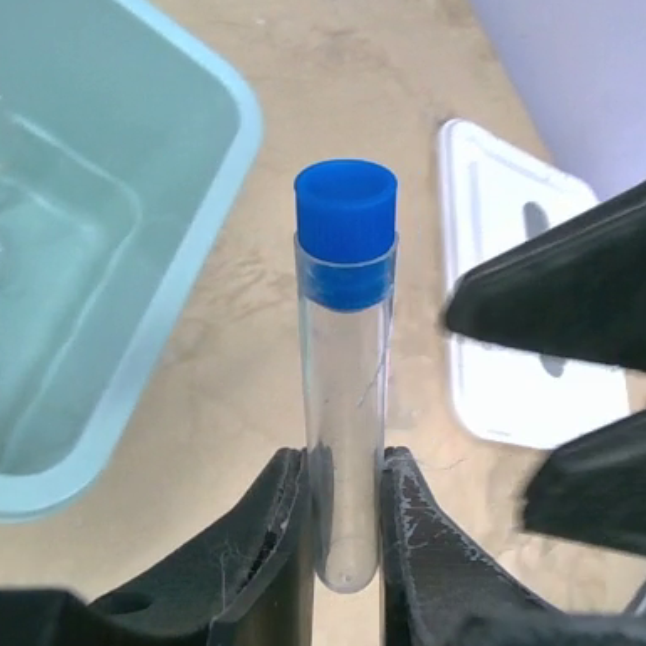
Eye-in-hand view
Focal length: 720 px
Query: Looking at the tube at column 344, row 188, how wide is it in cm?
Result: 1.2 centimetres
Query: Depth estimate for the teal bin, please.
A: 9.9 centimetres B: 34.1 centimetres C: 18.4 centimetres D: 5.4 centimetres
Result: B
Query: Compute the depth of the tube at column 344, row 188 in camera coordinates.
A: 4.8 centimetres B: 8.6 centimetres
Result: B
